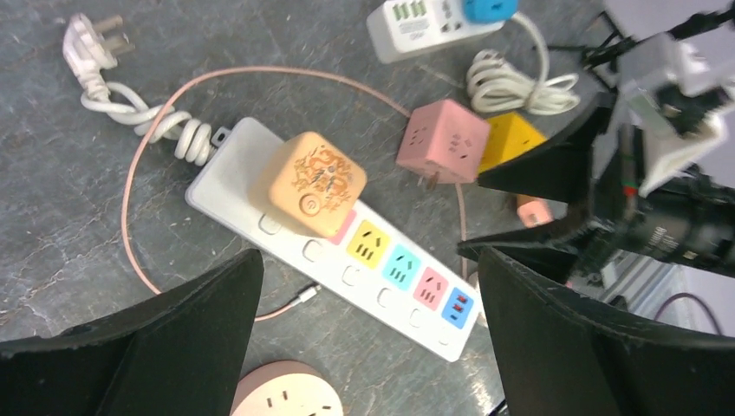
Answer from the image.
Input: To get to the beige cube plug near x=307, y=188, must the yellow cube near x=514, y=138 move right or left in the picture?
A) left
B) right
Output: A
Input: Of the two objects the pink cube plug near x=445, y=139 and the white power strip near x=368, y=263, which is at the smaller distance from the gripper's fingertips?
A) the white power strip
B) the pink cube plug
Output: A
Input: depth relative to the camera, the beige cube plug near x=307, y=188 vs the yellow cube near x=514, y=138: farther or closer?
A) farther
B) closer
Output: B
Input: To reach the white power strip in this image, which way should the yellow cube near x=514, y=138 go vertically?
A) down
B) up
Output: A
